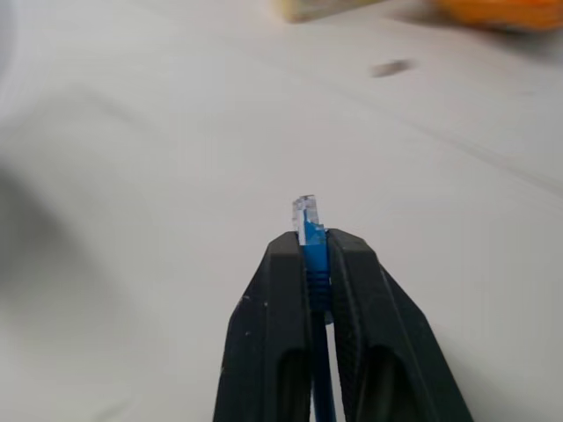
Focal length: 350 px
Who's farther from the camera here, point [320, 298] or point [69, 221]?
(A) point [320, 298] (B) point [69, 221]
(B) point [69, 221]
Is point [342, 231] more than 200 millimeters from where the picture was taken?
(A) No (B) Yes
(A) No
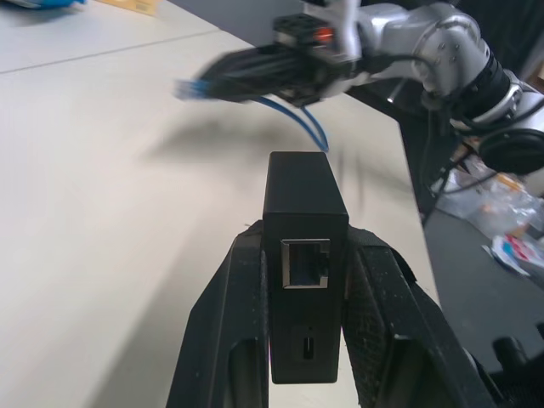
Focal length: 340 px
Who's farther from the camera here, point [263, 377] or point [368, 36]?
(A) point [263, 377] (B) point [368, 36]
(B) point [368, 36]
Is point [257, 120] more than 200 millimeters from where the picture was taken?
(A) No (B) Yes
(B) Yes
